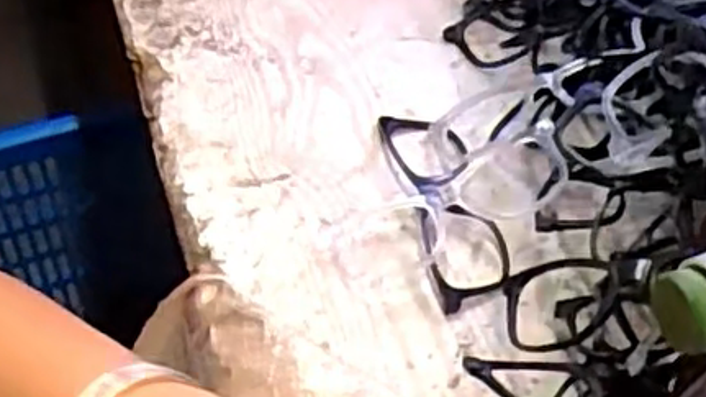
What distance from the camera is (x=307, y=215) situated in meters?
0.558

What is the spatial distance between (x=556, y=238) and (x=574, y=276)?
2.4cm

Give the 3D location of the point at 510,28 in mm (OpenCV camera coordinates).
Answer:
(99, -107, 641)

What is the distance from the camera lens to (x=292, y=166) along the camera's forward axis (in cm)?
57.3

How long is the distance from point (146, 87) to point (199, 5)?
7.3cm

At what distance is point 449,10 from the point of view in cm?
65.3

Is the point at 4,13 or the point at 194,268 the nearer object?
the point at 194,268

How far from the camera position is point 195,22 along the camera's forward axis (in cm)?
64.3

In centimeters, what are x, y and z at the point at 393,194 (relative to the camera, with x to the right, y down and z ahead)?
(2.3, -0.2, 56.4)

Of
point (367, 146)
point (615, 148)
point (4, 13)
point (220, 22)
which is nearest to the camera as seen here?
point (615, 148)

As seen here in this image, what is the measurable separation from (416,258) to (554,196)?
8.3 cm

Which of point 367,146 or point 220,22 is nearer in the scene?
point 367,146

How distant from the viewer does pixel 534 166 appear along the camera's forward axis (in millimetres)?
594

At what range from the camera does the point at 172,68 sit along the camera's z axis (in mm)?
617

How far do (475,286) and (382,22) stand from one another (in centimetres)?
20.7

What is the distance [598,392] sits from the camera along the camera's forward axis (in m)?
0.467

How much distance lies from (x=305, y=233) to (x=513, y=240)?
11.4 centimetres

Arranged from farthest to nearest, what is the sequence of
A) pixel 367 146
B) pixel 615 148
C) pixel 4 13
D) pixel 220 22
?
pixel 4 13 > pixel 220 22 > pixel 367 146 > pixel 615 148

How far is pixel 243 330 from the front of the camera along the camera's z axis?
49.2 cm

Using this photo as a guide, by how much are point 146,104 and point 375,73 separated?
141mm

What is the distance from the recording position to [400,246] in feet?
1.790

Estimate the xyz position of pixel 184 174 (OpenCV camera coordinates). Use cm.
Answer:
(-9.5, -1.3, 56.4)

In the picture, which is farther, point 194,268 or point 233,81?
point 233,81
